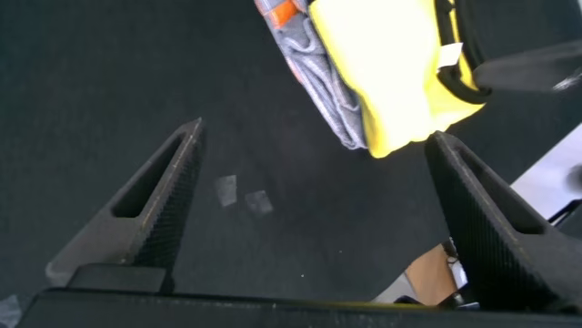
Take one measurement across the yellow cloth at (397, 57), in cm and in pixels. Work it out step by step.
Physical span ≈ 9.2 cm
Opposite edges: (346, 80), (439, 40)
Apparent span = √((439 − 346)² + (80 − 40)²) = 101 px
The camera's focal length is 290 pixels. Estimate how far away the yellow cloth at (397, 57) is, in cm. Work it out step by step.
Depth = focal length × physical span ÷ apparent span = 290 × 9.2 ÷ 101 = 26.4 cm
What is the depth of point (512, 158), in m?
0.43
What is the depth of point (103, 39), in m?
0.26
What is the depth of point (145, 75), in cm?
26.7
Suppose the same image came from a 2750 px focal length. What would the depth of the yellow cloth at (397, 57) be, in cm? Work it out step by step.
Depth = focal length × physical span ÷ apparent span = 2750 × 9.2 ÷ 101 = 250.5 cm
